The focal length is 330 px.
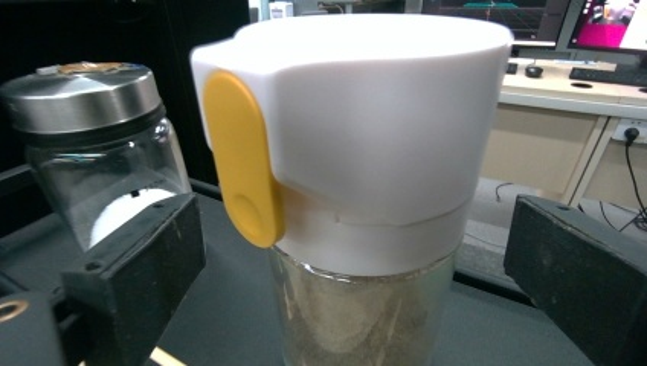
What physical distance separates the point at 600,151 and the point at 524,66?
1.962 feet

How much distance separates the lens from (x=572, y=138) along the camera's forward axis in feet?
4.315

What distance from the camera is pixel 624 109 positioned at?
1183 mm

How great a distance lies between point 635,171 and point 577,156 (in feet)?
0.674

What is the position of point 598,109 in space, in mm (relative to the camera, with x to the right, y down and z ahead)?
(1021, -274, 1218)

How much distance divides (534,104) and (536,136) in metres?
0.145

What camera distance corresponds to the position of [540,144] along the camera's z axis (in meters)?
1.379

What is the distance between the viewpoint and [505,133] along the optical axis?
1.415m

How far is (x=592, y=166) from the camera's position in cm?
133.3

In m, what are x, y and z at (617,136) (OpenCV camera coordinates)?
(1.110, -0.175, 1.243)

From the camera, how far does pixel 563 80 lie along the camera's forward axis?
1.412 m

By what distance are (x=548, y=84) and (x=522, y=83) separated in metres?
0.097

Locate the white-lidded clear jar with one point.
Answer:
(359,189)

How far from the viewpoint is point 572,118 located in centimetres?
127.9

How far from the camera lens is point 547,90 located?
1.287m
